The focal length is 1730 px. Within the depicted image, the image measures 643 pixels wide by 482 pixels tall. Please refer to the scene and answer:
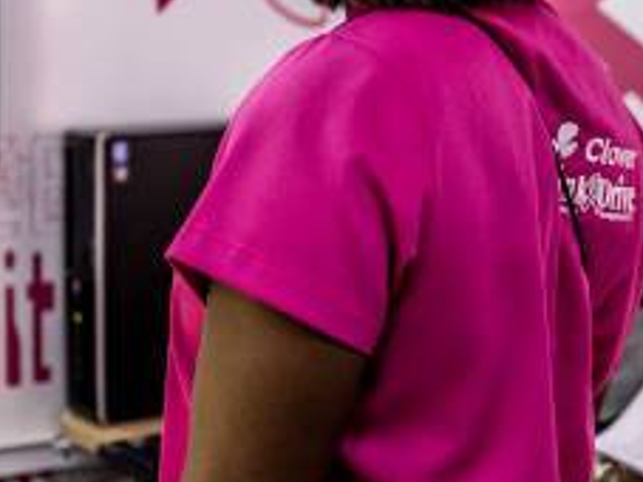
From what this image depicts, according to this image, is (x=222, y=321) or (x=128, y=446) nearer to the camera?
(x=222, y=321)

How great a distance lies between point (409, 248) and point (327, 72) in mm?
131

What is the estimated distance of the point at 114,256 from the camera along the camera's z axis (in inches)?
106

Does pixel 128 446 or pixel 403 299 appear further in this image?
pixel 128 446

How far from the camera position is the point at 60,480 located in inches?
114

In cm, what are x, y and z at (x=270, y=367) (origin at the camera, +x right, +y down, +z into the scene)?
(-3, 8, 114)

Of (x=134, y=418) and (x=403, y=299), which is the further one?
(x=134, y=418)

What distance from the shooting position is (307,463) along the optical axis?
3.79 ft

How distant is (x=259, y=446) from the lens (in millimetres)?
1144

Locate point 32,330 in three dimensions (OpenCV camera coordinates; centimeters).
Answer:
(-46, 14, 284)

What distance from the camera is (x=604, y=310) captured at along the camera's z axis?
1396 mm

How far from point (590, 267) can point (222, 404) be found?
1.15 feet

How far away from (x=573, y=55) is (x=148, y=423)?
1541 millimetres

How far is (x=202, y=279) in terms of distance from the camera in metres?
1.21

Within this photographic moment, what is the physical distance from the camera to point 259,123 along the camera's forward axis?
1173mm

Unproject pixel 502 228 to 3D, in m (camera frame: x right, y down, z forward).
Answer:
(0.13, -0.01, 1.19)

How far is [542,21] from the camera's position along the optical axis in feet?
4.31

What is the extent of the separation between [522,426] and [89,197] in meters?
1.59

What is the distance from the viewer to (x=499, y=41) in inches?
49.2

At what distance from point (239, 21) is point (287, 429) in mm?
1880

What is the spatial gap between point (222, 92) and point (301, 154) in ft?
5.94
